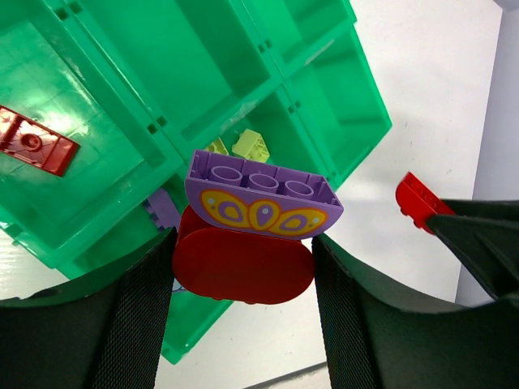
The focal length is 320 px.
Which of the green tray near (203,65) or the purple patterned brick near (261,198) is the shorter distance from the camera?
the purple patterned brick
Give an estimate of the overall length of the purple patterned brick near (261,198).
5.9 centimeters
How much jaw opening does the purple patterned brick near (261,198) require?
3.1 centimeters
